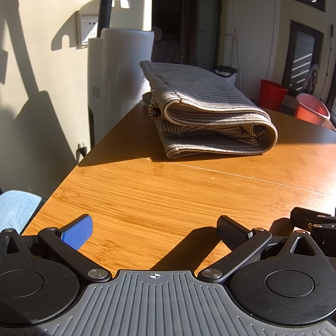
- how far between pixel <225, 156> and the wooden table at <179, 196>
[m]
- That's roughly 0.098 metres.
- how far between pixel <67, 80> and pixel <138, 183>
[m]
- That's roughly 0.455 metres.
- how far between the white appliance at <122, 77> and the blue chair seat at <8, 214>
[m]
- That's roughly 0.312 metres.
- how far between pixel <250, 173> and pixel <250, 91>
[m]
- That's roughly 2.186 metres.
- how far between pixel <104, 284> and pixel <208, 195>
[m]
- That's roughly 0.156 metres.
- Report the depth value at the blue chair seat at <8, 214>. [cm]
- I'd say 15.6 centimetres.
